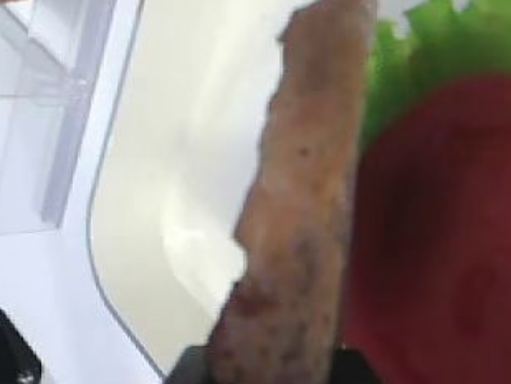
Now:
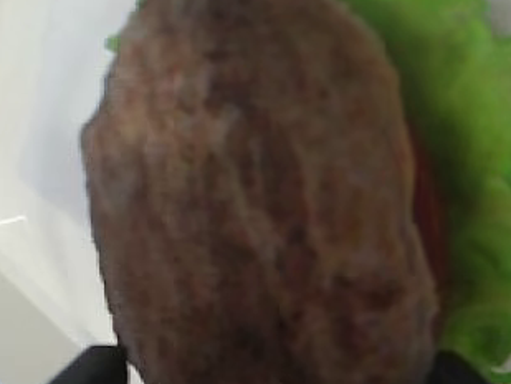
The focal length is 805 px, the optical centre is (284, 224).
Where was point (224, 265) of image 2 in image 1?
moved
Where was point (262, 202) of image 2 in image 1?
moved
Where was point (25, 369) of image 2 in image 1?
hidden
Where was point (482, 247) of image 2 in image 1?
out of view
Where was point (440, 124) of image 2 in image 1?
out of view
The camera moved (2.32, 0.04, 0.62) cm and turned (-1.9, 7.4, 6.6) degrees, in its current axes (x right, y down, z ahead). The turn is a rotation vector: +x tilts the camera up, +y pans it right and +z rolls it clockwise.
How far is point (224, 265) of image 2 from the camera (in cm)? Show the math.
Same point in image 1: it moved, so can't triangulate
Depth by eye ≈ 10.7 cm
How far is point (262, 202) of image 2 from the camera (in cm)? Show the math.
Same point in image 1: it moved, so can't triangulate
Depth by eye ≈ 10.4 cm
